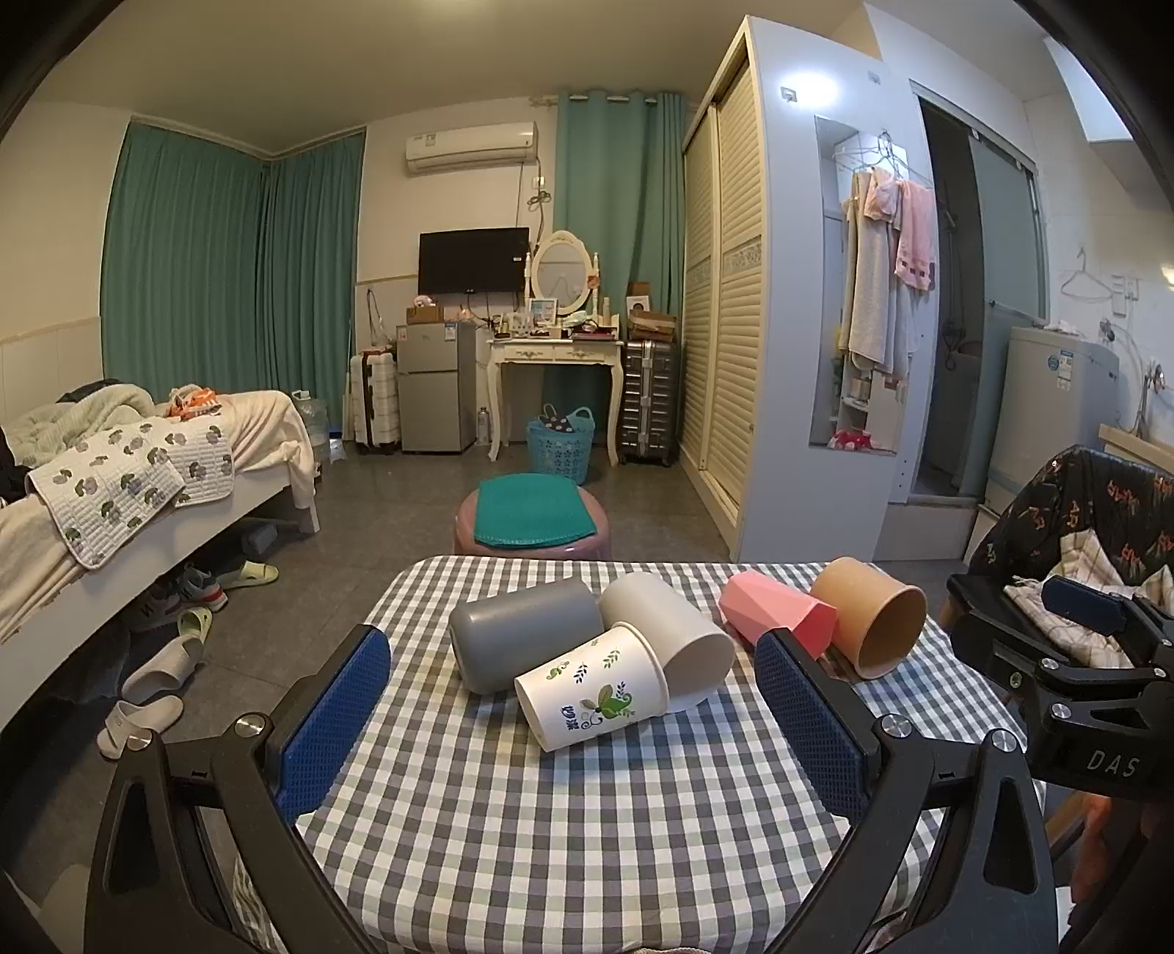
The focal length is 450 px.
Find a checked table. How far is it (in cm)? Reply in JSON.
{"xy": [588, 823], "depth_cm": 20.8}
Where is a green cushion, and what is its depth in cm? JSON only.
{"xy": [533, 518], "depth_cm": 71.1}
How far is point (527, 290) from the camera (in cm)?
255.3
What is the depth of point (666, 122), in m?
2.075
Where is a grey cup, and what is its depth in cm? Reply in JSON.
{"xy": [518, 643], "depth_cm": 29.1}
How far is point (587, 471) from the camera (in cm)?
243.6
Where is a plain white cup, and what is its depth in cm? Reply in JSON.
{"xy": [672, 639], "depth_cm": 27.7}
